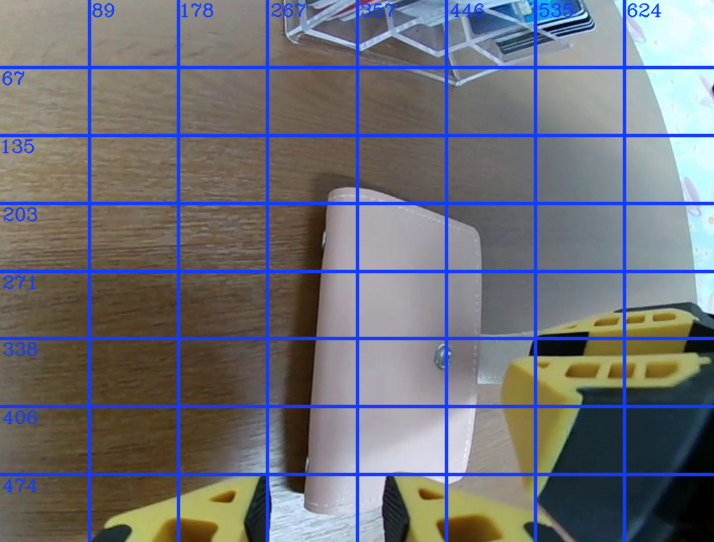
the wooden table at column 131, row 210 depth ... 0.112 meters
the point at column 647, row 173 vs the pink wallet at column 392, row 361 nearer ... the pink wallet at column 392, row 361
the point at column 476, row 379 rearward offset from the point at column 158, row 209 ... 0.044 meters
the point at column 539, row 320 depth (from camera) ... 0.204 meters
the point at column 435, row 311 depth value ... 0.149 meters
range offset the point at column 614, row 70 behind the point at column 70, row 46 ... 0.257 meters
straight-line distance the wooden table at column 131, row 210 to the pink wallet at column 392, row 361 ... 0.096 meters
